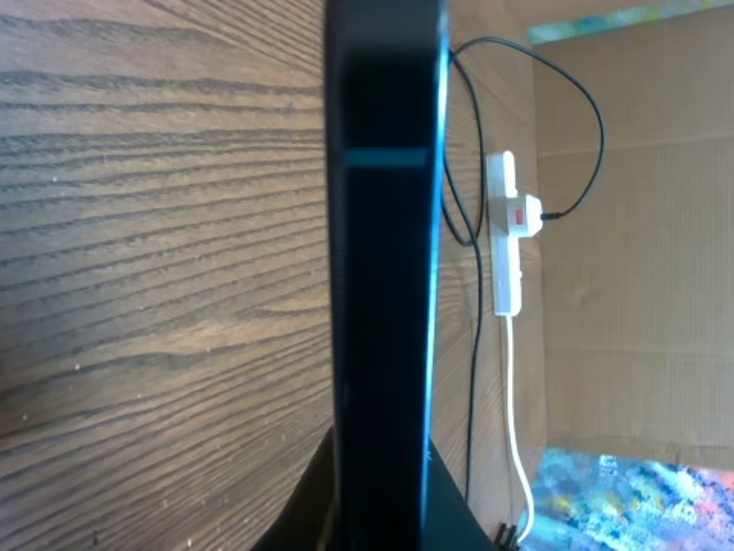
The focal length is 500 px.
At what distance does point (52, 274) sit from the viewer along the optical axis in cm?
15.2

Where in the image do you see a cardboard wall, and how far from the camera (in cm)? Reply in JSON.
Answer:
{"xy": [691, 230], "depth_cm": 84.6}

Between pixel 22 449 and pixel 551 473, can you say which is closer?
pixel 22 449

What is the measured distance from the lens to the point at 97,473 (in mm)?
163

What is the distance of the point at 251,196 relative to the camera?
0.755 ft

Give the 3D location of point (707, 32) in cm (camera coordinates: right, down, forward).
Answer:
(57.1, -40.7, 80.3)

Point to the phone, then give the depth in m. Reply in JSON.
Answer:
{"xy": [386, 230], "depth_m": 0.049}

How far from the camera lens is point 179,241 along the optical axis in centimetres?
19.4

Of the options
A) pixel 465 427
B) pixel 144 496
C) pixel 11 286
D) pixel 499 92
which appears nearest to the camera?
pixel 11 286

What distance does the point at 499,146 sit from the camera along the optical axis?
66.9cm

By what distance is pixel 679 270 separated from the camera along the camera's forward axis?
2.833 ft

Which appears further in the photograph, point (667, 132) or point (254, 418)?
point (667, 132)

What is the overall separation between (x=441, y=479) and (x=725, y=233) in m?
0.971

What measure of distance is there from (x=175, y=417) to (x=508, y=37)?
29.75 inches

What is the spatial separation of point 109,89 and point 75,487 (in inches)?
5.08

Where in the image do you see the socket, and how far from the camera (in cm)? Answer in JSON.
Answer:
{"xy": [506, 230], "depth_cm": 60.4}

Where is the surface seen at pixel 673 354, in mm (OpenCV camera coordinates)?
(566, 145, 888)

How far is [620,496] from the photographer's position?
3.222 ft

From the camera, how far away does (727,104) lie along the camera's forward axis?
0.800m

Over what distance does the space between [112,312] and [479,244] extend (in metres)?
0.456
